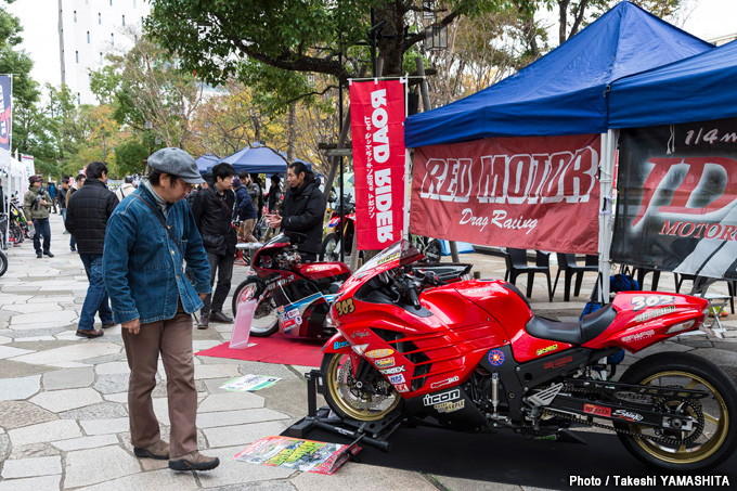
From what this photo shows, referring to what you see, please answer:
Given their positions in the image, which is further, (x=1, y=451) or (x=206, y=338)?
(x=206, y=338)

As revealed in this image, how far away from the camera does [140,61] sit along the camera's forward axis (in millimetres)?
32125

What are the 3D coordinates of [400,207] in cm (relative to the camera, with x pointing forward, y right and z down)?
(714, 38, -46)

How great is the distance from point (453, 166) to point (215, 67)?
18.2 feet

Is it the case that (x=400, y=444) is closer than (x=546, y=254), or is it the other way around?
(x=400, y=444)

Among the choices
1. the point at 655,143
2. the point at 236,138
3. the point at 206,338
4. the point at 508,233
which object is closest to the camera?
the point at 655,143

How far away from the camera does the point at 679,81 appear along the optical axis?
4.10 meters

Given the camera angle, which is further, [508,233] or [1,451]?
[508,233]

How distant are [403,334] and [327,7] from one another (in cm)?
732

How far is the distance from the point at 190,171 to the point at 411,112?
4.69m

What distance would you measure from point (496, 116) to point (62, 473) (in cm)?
440

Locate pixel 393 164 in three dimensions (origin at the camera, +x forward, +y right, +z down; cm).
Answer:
(699, 30, -96)

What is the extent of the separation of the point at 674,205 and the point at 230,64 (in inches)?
325

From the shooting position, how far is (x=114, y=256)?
341 cm

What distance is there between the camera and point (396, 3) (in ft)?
27.8

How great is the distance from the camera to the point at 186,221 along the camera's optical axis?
3912 millimetres

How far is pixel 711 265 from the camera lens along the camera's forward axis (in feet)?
13.5

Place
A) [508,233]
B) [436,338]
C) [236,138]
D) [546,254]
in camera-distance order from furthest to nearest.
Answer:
[236,138], [546,254], [508,233], [436,338]

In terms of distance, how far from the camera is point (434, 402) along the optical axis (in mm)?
3695

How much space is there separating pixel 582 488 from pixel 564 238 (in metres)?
2.40

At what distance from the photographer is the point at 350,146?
9000 millimetres

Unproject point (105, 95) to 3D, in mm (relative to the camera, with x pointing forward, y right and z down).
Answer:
(42469, -18777, -10685)

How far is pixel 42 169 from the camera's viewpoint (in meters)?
44.0
